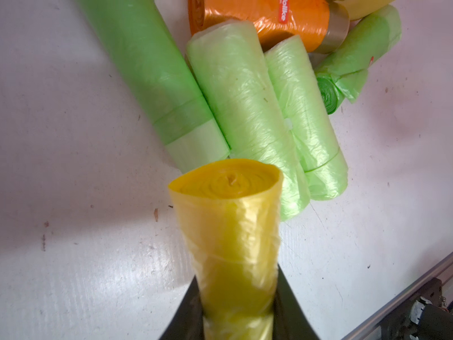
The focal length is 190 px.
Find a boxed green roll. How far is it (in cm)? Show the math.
Pixel: (130, 27)
Opposite edges: (131, 90), (183, 59)
Apparent size = sqrt((183 - 131)^2 + (90 - 59)^2) = 61 px
Real size: about 3.8 cm
Distance from the camera = focal length * real size / apparent size = 190 * 3.8 / 61 = 11.8 cm
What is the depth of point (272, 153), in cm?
13.9
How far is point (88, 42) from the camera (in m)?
0.13
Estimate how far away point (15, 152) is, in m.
0.12
